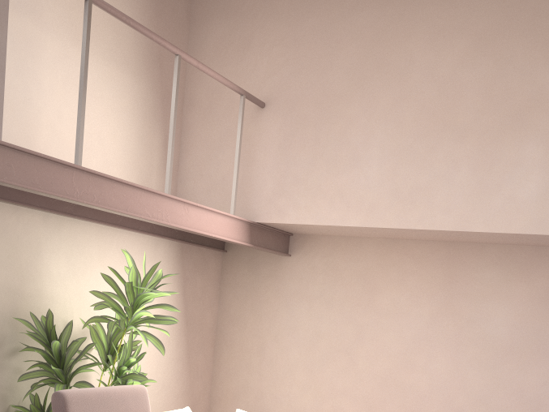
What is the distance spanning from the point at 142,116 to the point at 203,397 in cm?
260

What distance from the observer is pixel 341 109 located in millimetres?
6128

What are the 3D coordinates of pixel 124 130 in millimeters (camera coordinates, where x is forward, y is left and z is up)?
(6146, 1170, 554)

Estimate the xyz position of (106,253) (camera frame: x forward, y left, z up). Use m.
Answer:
(5.78, 1.28, -0.37)

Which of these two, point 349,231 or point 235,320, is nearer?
point 349,231

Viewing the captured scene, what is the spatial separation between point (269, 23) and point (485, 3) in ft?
5.77

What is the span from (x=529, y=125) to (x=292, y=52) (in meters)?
2.03

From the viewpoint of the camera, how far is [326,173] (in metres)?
6.09

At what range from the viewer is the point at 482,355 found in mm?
5901

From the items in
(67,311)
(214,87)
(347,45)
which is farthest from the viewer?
(214,87)

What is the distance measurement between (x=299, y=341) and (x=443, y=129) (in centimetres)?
227

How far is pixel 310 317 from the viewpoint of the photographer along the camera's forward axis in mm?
6688

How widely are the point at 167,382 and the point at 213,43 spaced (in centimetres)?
292

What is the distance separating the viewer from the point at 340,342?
21.3 ft

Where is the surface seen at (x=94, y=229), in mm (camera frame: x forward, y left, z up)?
(5665, 1338, -188)

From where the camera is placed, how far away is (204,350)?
22.8 ft

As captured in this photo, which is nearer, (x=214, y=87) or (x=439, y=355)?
(x=439, y=355)

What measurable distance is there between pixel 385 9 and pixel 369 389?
9.96ft

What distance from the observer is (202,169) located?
666 cm

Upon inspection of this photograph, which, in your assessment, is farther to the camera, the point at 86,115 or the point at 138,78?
the point at 138,78

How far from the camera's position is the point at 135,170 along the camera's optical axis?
6.25 meters

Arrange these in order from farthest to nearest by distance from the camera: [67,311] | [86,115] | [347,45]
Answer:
1. [347,45]
2. [86,115]
3. [67,311]

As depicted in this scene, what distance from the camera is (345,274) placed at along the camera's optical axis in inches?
260
